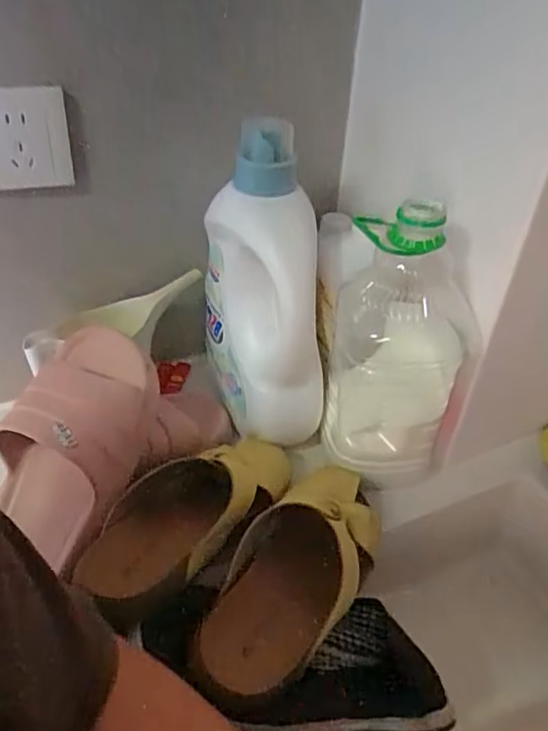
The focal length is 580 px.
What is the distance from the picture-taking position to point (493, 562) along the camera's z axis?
25.36 inches

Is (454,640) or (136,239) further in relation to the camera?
(136,239)

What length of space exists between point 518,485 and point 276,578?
316 millimetres

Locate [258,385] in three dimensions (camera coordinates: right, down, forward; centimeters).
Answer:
(-1.5, 1.9, 56.7)

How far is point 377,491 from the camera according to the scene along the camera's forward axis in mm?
603

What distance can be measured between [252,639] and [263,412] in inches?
9.11

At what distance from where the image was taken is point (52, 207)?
0.584m

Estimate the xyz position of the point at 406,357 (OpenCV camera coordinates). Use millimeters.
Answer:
(118, -7, 517)

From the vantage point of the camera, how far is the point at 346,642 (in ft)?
1.590

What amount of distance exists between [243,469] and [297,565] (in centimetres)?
10.5

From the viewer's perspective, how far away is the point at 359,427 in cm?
57.1

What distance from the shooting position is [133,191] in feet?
2.057

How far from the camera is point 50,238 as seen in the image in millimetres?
612

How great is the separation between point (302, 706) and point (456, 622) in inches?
11.69

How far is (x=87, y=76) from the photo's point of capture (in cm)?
50.1

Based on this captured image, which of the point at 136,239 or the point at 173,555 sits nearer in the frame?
the point at 173,555

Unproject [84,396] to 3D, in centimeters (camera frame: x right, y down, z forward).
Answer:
(-16.0, 2.6, 48.9)

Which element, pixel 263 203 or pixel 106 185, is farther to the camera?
pixel 106 185

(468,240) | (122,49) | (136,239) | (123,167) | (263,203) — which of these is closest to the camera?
(122,49)

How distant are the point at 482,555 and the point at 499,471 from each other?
96 millimetres

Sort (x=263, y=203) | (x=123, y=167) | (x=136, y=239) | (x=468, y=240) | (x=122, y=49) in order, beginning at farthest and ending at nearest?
(x=136, y=239)
(x=123, y=167)
(x=263, y=203)
(x=468, y=240)
(x=122, y=49)

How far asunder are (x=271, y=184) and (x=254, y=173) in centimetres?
2.0

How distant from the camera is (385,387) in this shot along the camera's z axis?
543 mm
